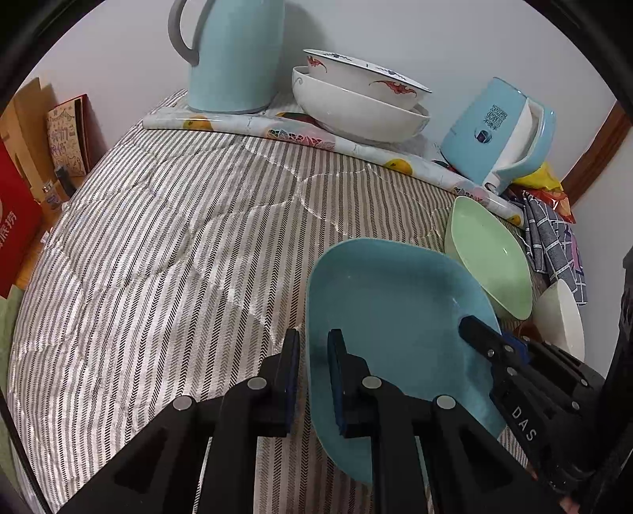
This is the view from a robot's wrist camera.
Prompt: How far does the camera sit from the spot at (234, 230) in centimeters?
Response: 18.0

Prompt: How far does the camera sit from the spot at (170, 257) in centimeters?
Response: 15.6

Prompt: How far does the camera sit from the spot at (352, 327) in centimeters?
Response: 14.8

